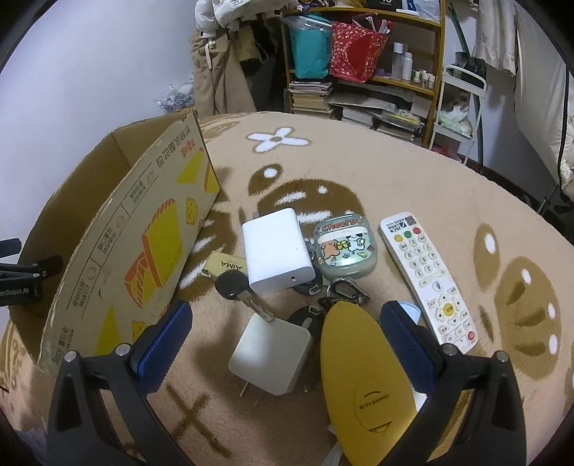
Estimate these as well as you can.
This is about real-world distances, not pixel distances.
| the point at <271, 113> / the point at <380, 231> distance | 15.2 inches |
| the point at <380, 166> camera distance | 10.7 inches |
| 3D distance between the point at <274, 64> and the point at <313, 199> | 42.3 inches |
